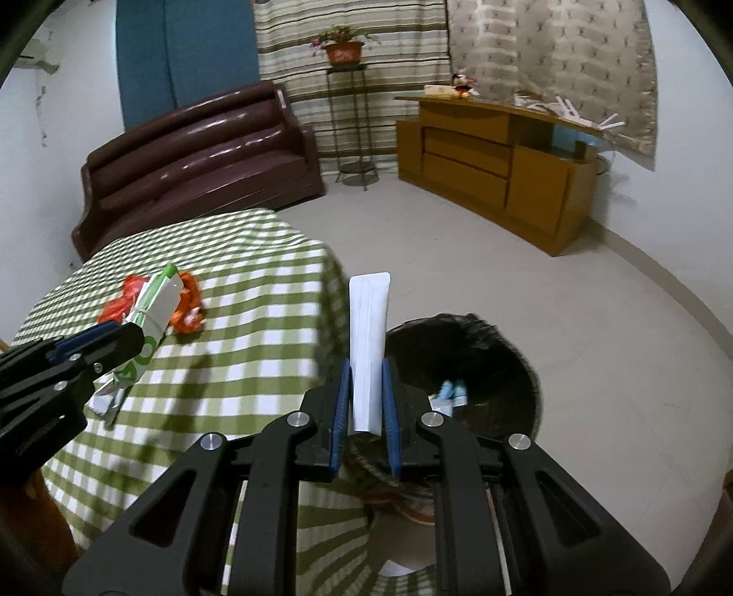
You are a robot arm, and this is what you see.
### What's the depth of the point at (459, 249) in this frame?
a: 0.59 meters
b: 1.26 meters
b

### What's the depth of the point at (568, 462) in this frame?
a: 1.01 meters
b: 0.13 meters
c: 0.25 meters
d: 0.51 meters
d

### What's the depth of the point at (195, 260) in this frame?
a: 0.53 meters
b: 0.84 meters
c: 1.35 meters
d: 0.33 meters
d

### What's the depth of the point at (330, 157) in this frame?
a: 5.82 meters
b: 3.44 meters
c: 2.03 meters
c

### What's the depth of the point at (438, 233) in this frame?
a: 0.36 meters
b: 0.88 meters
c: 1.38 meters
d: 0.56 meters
c

